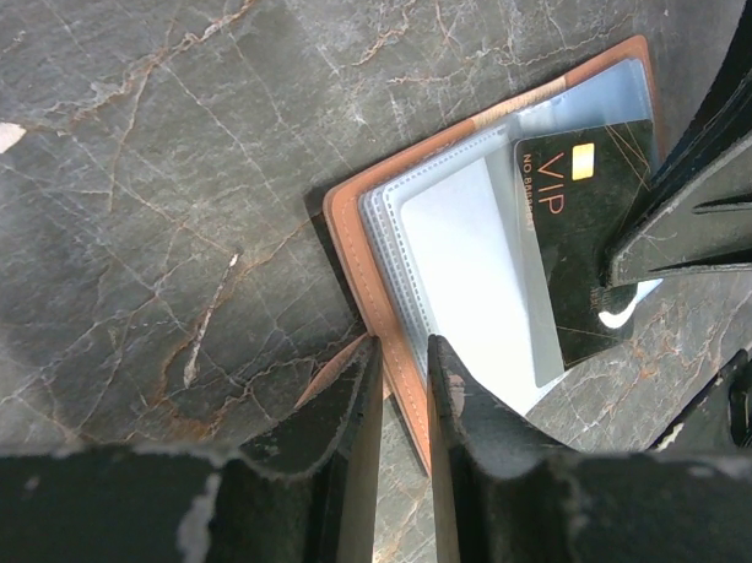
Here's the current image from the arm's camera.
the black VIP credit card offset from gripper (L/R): Right by 0.060 meters
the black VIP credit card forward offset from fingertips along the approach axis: 0.061 meters
